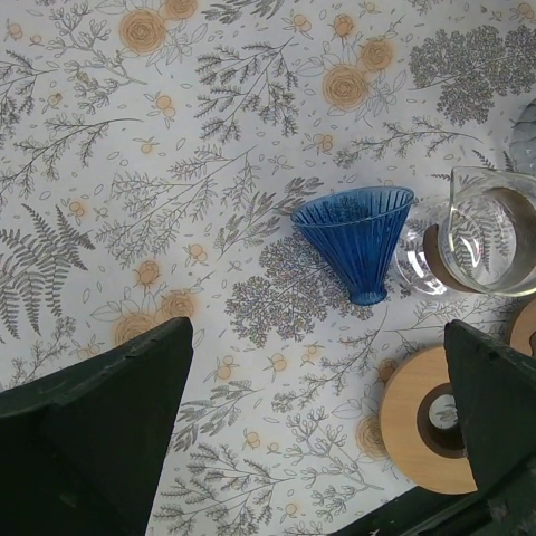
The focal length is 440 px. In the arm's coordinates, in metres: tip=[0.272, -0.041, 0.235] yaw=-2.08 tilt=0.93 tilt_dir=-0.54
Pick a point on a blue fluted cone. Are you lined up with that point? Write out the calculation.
Blue fluted cone: at (353, 226)
Spot straight below the gripper: (309, 310)
Error right in the image ≈ 0.029 m
Error up in the image ≈ 0.060 m
Image right, in the arm's axes = (cos(yaw), sin(yaw)) = (cos(-2.08), sin(-2.08)) = (-0.487, -0.873)
Image up, in the arm's axes = (-sin(yaw), cos(yaw)) = (0.873, -0.487)
Move = error right × image right + error up × image up = 0.029 × (-0.487, -0.873) + 0.060 × (0.873, -0.487) = (0.038, -0.055) m
Goal = tip + move = (0.272, -0.041) + (0.038, -0.055) = (0.310, -0.096) m
Distance to move = √(0.038² + (-0.055)²) = 0.067 m
Lined up (within 0.02 m)? 0.067 ≥ 0.02, so no
